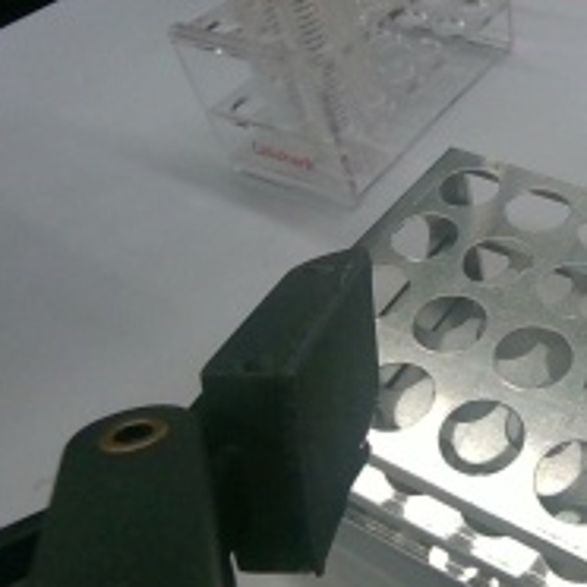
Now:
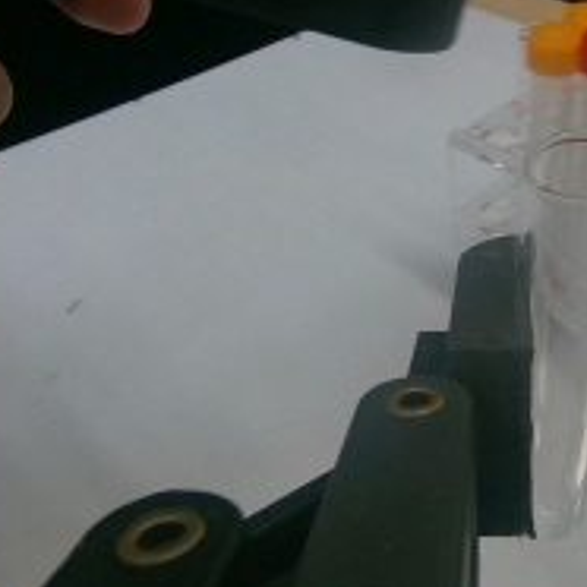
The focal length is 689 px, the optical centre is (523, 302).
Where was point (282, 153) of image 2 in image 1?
[64, 98]
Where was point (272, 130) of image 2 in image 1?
[54, 79]
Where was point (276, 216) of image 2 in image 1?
[54, 154]
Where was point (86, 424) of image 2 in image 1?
out of view
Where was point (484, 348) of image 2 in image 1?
on the gripper
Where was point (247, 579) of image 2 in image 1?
on the gripper
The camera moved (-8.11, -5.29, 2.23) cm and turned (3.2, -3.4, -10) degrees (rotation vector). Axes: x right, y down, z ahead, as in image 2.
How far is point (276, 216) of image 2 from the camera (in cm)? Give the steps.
Match in image 1: (54, 154)
Lens distortion: small
Without the rotation = (54, 154) rotated by (-3.2, 3.4, 10) degrees = (144, 127)
Disparity in x = 144 - 276 = -132 px
Pixels from centre = 144 - 523 = -379 px
Depth = (focal length * move right - pixels from centre * move ahead) / disparity = (689 * (-8.11) - (-379) * 2.23) / (-132) = (-5587.79 - (-845.17)) / (-132) = -4742.62 / (-132) = 35.9 cm
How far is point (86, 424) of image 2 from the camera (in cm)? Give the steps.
Match in image 1: out of view, so can't triangulate
Depth: about 26.3 cm
